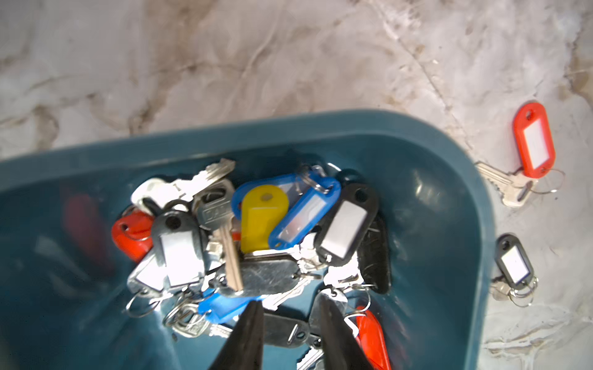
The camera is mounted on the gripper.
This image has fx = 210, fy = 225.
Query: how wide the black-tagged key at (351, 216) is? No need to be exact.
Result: Around 23 millimetres.
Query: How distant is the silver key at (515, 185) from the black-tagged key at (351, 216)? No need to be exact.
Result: Around 126 millimetres.
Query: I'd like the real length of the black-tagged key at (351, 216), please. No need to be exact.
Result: Around 47 millimetres.
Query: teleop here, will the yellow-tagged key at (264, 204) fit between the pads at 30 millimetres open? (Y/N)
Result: Y.
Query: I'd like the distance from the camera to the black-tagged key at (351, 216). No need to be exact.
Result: Around 115 millimetres.
